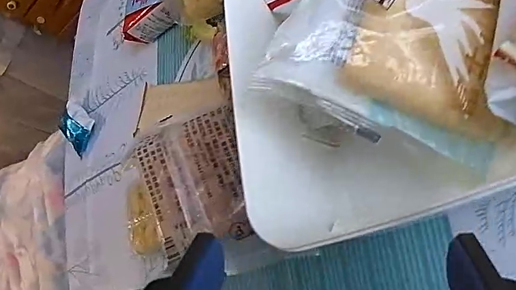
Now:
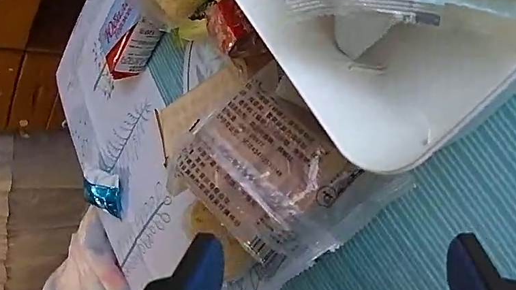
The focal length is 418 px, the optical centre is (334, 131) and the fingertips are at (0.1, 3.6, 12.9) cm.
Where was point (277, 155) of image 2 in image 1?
[215, 179]
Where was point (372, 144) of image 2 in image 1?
[278, 217]
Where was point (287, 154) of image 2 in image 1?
[223, 183]
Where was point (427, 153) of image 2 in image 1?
[325, 241]
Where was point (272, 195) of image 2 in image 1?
[197, 210]
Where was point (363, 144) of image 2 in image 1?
[270, 215]
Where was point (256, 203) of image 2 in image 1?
[181, 210]
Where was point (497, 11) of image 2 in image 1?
[440, 148]
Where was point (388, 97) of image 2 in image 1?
[326, 175]
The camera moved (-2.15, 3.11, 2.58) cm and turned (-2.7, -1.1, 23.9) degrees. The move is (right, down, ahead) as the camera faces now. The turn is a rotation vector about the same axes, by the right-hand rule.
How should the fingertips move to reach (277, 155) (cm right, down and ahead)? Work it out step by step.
Same point in image 1: (215, 179)
Lens distortion: too large to triangulate
Depth by eye ≈ 22.1 cm
Right of the camera = (x - centre x) × depth / focal length = (277 - 334) × 22.1 / 418 = -3.0 cm
Down from the camera = (y - centre y) × depth / focal length = (155 - 131) × 22.1 / 418 = 1.3 cm
From the fingertips = (right, down, depth) - fingertips = (-3.0, 1.3, 22.1) - (0.1, 3.6, 12.9) = (-3.1, -2.3, 9.2) cm
Between the fingers? no
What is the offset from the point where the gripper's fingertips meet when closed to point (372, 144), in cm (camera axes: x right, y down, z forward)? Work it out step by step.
Same point in image 1: (278, 217)
Lens distortion: small
Without the rotation = (278, 217) rotated by (2.7, 1.1, -23.9) degrees = (322, 211)
Disparity in y = 211 - 144 = 67 px
Pixels from centre = 211 - 131 = 80 px
Depth = (focal length × move down - pixels from centre × move ahead) / disparity = (418 × 3.11 - 80 × 2.58) / 67 = (1299.98 - 206.4) / 67 = 1093.58 / 67 = 16.3 cm
Right of the camera = (x - centre x) × depth / focal length = (372 - 334) × 16.3 / 418 = 1.5 cm
Down from the camera = (y - centre y) × depth / focal length = (144 - 131) × 16.3 / 418 = 0.5 cm
From the fingertips = (right, down, depth) - fingertips = (1.5, 0.5, 16.3) - (0.1, 3.6, 12.9) = (1.4, -3.1, 3.4) cm
Between the fingers? no
